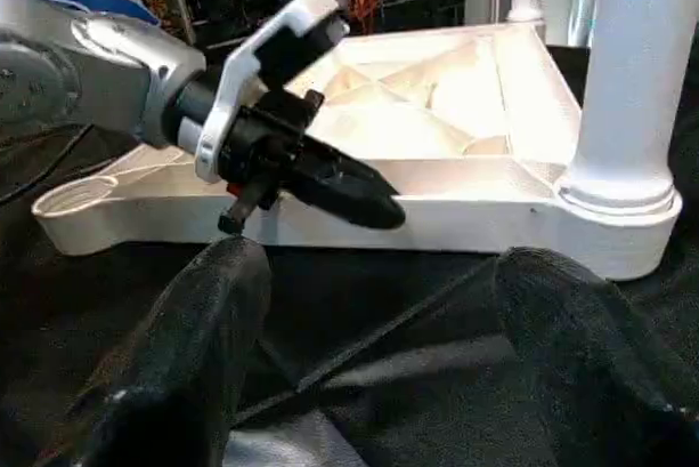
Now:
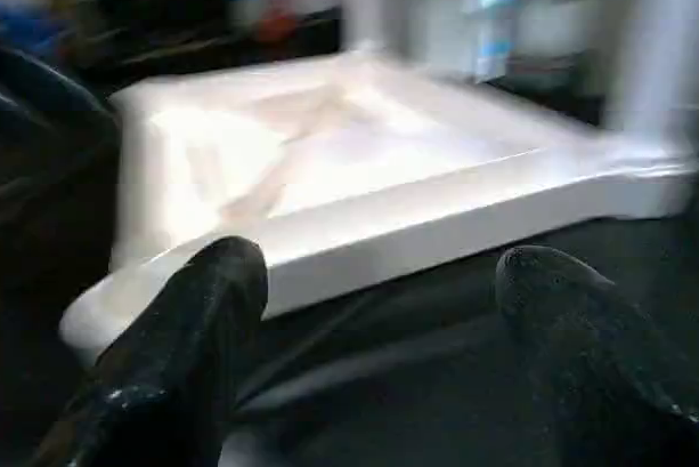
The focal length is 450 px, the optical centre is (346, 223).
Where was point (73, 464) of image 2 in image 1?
on the gripper
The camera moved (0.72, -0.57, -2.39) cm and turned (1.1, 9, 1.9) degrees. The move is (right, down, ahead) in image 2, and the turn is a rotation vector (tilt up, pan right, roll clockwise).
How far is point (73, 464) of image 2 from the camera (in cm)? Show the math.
Same point in image 1: it moves with the camera, so can't triangulate
Depth ≈ 4.8 cm
